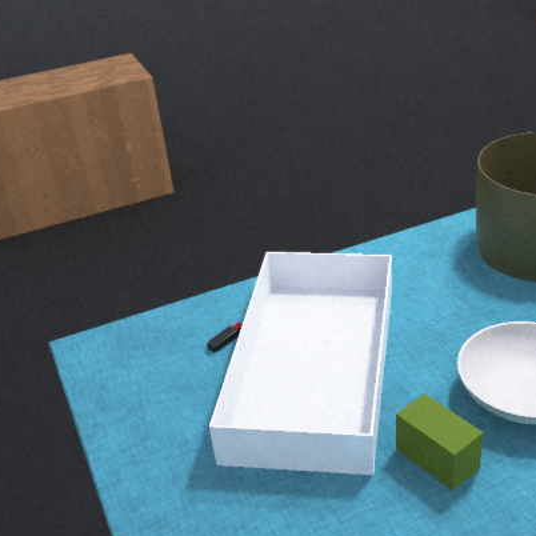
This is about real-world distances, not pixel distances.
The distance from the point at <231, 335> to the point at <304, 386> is 115 millimeters.
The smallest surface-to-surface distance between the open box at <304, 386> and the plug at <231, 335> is 15 millimeters.
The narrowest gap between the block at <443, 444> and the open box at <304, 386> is 19 millimeters.
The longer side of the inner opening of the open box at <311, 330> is 279 millimeters.
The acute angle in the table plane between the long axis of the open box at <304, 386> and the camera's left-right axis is 80 deg.
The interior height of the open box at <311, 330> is 49 millimeters.
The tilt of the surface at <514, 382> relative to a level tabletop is 0 deg.
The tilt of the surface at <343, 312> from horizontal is 0 deg.
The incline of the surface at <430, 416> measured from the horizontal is 0 deg.
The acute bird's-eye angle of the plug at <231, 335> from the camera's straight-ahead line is 46 deg.
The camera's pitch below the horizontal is 34 deg.
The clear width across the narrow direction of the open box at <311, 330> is 143 millimeters.
